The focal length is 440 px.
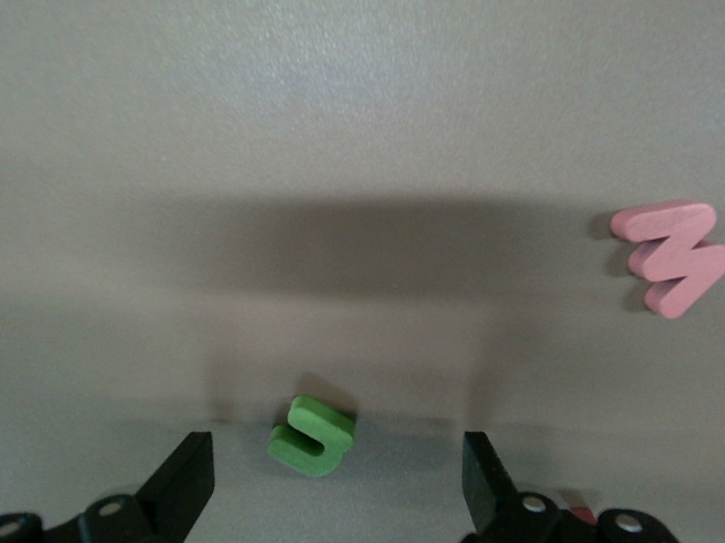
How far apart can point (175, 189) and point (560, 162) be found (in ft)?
0.366

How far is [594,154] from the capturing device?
12.3 cm

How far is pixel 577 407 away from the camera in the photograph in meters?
0.148

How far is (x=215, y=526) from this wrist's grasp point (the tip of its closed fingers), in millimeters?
57

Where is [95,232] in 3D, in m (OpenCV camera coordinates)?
(-0.082, -0.013, 0.133)

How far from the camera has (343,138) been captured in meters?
0.123

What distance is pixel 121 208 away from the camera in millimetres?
130

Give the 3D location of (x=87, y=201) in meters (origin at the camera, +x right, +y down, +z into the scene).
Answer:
(-0.083, -0.022, 0.130)

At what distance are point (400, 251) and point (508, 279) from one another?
3.4 centimetres

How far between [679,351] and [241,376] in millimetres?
143

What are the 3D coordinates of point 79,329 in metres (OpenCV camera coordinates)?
(-0.094, 0.017, 0.142)

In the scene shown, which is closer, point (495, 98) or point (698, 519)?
point (495, 98)

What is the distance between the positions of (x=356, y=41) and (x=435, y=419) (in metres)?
0.119

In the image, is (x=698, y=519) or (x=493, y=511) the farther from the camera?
(x=698, y=519)

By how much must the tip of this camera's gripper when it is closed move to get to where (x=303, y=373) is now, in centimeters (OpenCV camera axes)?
(-1.1, -3.0, -1.9)

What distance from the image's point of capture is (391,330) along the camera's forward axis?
0.461 ft

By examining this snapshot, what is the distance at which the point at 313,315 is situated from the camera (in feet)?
0.457

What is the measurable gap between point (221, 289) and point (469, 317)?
7.8 cm

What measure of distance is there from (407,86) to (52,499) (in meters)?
0.192

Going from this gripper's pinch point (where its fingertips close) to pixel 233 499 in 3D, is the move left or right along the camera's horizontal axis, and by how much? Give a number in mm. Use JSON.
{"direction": "left", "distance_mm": 39}

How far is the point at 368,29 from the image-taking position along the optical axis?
0.115 metres

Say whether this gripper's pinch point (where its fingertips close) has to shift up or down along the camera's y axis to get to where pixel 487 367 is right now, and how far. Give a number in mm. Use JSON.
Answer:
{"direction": "up", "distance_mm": 33}

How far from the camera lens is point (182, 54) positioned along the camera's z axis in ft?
0.386

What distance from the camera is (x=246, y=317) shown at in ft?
0.459
